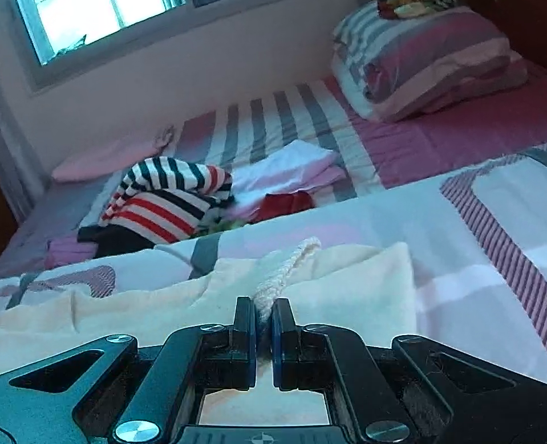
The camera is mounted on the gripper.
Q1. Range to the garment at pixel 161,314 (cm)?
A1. 31.7 cm.

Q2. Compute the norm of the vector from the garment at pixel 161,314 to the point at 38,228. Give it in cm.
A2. 121.9 cm.

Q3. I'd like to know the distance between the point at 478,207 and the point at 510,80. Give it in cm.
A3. 96.5 cm.

